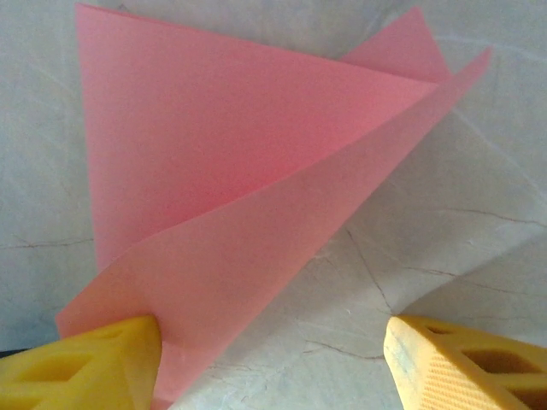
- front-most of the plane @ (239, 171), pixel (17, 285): plane @ (239, 171)
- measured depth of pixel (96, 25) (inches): 3.0
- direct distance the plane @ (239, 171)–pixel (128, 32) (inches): 1.6
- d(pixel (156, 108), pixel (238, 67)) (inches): 0.9
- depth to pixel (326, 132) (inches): 2.8
